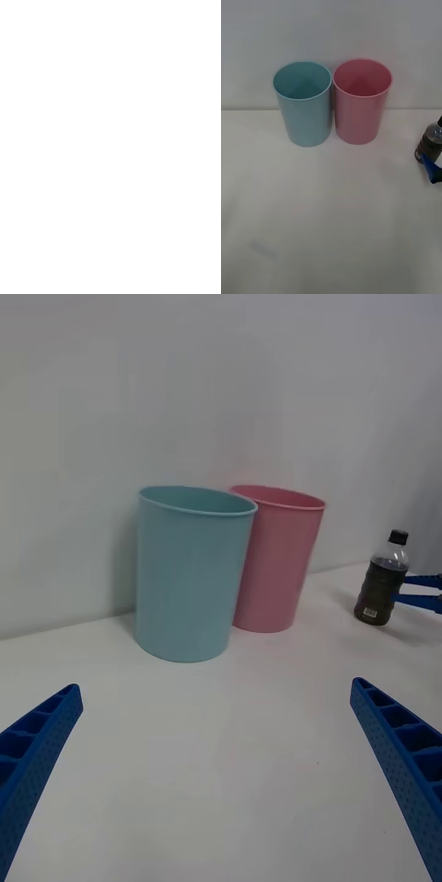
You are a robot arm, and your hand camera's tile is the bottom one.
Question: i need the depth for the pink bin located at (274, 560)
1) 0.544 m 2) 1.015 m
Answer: 1

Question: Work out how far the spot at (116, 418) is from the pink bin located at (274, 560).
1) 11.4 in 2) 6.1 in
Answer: 1

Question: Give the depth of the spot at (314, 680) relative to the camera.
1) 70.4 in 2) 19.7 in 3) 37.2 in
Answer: 2

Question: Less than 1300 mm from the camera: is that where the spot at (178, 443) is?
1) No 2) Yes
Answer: 2

